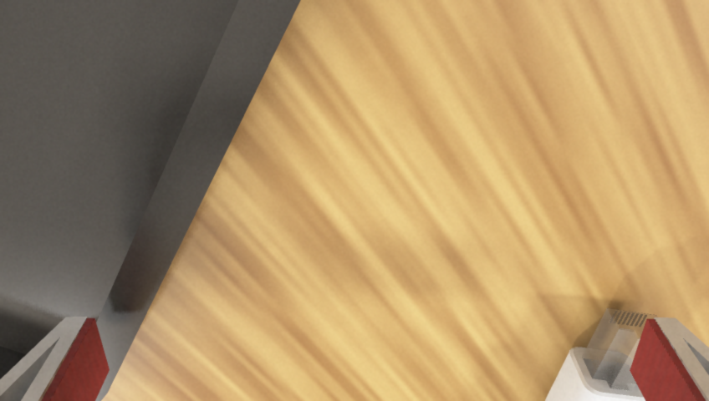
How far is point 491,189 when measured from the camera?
4.72 inches

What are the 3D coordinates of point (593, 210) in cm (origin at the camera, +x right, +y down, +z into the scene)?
(4.8, 0.2, 12.3)

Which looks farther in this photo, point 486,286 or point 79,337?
point 486,286

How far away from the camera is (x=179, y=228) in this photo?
4.26 inches

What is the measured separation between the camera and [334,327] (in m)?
0.138

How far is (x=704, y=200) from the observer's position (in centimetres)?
12.2

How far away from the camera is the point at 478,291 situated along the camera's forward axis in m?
0.133

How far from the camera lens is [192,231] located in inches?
4.87

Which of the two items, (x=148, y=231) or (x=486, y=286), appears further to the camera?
(x=486, y=286)

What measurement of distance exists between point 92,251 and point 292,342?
4.8cm

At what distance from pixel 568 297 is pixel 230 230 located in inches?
2.96

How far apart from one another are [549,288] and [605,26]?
5.7cm

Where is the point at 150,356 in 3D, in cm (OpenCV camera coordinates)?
(-4.8, 3.6, 14.1)

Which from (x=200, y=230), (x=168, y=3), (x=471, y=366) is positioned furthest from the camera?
(x=471, y=366)

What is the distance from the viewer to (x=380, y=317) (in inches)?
5.36

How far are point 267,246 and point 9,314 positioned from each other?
0.191ft

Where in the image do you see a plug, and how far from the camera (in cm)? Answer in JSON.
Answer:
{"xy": [603, 362], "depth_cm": 13.0}

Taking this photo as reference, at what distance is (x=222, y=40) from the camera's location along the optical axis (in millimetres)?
91
